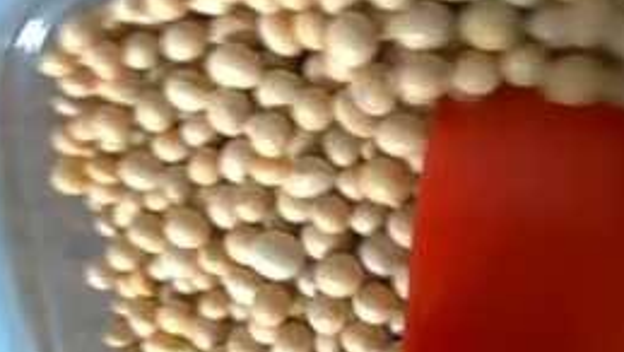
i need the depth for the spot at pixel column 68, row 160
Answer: 5.2 in
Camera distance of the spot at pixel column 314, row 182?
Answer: 4.6 in
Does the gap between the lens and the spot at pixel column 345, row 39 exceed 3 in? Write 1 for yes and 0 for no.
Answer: 1
